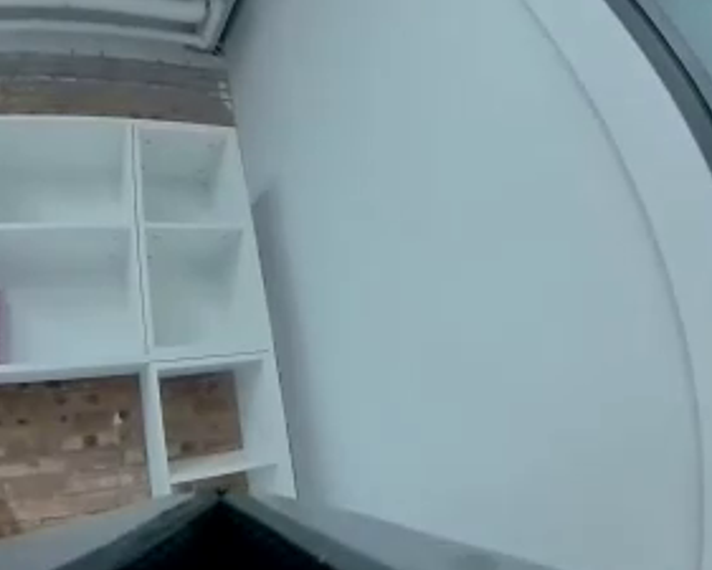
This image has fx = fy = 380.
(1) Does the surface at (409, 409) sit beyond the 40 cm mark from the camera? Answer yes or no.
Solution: Yes
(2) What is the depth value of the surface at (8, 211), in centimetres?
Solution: Roughly 75.8 cm
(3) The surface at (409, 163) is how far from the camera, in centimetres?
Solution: Roughly 79.6 cm
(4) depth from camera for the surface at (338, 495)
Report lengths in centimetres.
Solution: Roughly 95.2 cm
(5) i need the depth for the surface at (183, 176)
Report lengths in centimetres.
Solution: Roughly 110.8 cm
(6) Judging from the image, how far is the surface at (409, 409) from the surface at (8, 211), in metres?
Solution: Roughly 1.155 m
